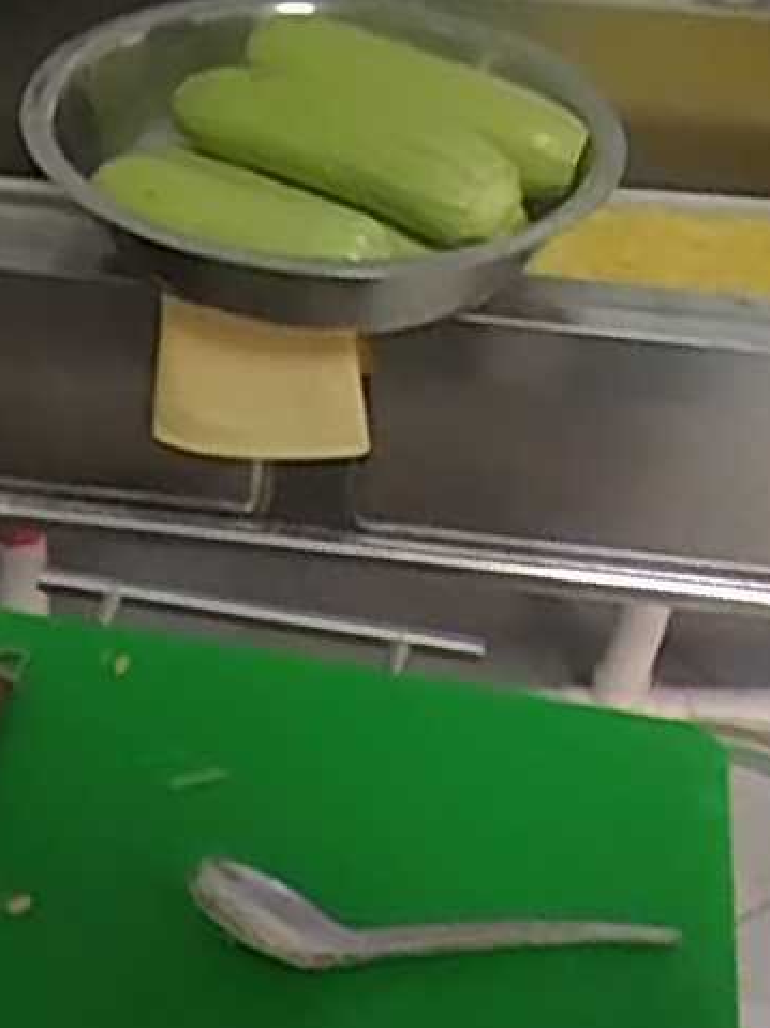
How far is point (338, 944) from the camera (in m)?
0.540
